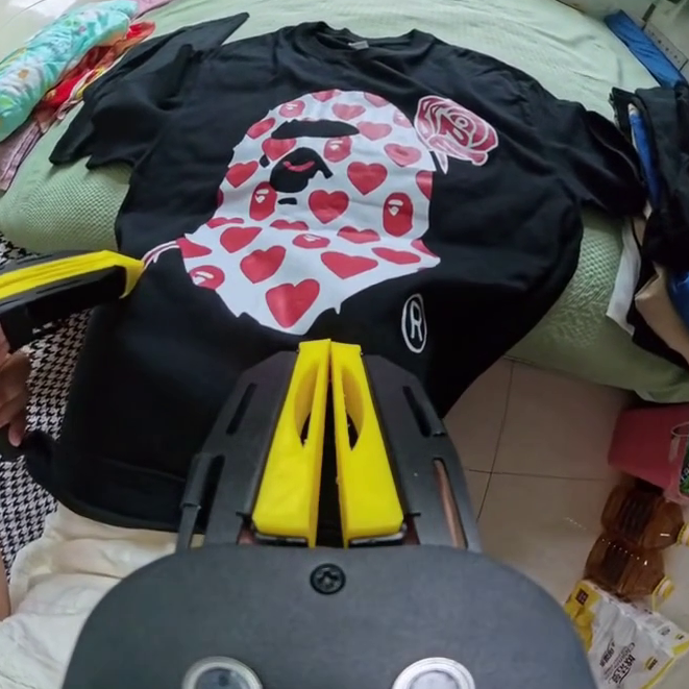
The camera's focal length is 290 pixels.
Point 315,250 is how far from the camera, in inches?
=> Roughly 8.7 in.
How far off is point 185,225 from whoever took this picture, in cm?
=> Looks like 27.5 cm.
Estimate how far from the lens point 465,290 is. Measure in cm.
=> Depth: 23.0 cm.
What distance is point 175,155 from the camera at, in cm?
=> It's 29.1 cm away.
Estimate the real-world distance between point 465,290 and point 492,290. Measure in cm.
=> Straight line: 3.4 cm.
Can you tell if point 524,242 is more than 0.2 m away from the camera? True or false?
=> true
